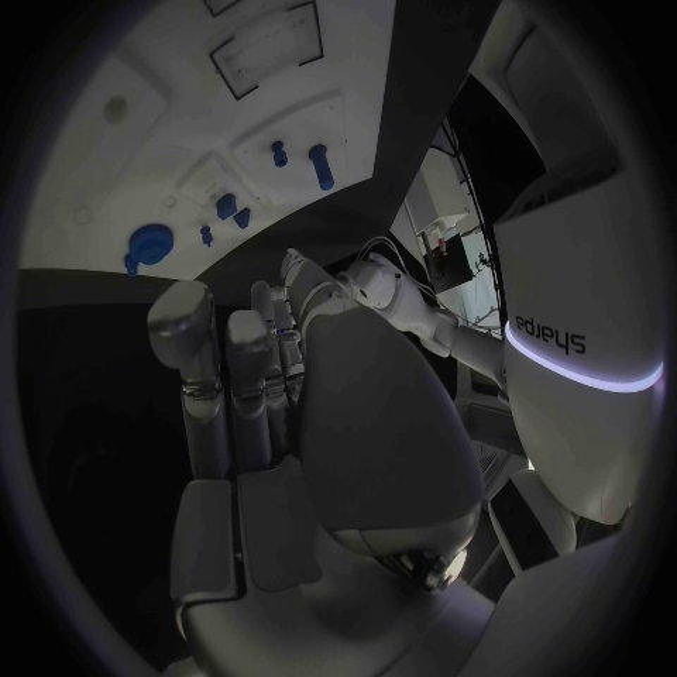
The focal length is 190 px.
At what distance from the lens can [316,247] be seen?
19.24 inches

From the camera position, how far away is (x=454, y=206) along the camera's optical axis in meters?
1.243

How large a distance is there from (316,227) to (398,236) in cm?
121.7

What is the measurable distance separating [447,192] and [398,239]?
0.553 meters

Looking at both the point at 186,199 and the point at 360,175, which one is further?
the point at 360,175

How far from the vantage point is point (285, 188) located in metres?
0.223

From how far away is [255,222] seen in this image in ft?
0.870

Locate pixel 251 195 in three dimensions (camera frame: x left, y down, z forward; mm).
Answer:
(104, -146, 204)

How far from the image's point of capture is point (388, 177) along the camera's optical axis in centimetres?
28.2

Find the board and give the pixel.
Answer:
(268, 86)

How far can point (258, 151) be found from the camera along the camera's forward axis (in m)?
0.147

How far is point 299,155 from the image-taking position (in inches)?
6.94

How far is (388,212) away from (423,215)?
1.146 metres

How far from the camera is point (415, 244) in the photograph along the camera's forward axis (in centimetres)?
143.1

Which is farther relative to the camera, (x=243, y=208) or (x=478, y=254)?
(x=478, y=254)

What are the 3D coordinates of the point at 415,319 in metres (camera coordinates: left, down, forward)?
(-0.218, -0.039, 0.478)

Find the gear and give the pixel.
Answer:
(145, 247)

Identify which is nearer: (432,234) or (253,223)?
(253,223)

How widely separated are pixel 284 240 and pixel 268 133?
24.6 centimetres
